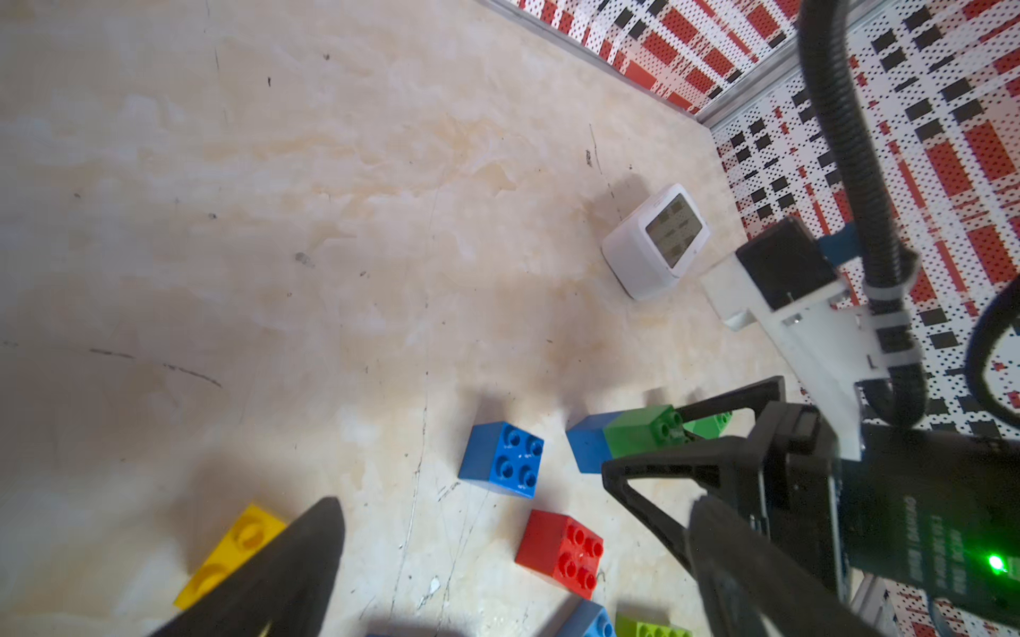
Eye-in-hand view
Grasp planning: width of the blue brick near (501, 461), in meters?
Probably around 0.046 m.
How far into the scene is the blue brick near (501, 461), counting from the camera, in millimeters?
Close to 197 mm.
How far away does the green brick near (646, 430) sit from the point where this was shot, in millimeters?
Roughly 222 mm from the viewpoint.
